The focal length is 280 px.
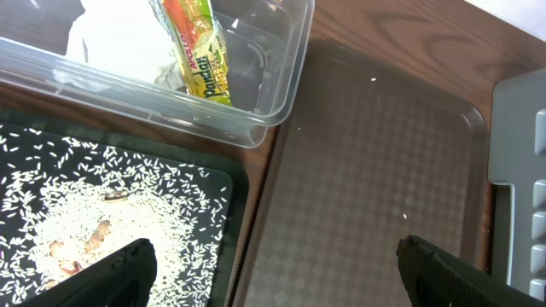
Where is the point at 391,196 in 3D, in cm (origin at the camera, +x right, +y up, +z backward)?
(14.7, -5.4, -35.1)

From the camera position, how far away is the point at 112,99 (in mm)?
267

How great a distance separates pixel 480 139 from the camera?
400 mm

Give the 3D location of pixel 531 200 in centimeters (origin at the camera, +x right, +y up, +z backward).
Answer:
(32.2, -5.9, -34.5)

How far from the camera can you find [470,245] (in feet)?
1.22

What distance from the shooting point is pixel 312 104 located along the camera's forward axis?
0.34m

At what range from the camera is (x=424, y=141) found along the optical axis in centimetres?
37.7

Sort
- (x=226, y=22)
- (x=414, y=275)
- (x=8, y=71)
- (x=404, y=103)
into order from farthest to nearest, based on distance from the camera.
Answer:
(x=404, y=103) → (x=226, y=22) → (x=8, y=71) → (x=414, y=275)

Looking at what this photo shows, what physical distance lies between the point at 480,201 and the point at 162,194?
417 mm

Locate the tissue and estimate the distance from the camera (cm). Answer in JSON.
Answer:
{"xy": [111, 43], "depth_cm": 26.9}

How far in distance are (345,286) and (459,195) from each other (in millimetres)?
208

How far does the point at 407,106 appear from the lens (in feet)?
1.24

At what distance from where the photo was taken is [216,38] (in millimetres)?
272

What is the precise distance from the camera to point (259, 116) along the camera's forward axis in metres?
0.21

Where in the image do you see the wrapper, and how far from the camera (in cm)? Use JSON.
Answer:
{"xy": [195, 51], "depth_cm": 27.2}

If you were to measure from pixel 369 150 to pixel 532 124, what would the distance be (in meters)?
0.23

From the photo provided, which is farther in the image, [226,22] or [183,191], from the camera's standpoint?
[226,22]

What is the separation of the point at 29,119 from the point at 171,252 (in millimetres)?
179

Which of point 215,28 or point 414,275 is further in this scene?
point 215,28
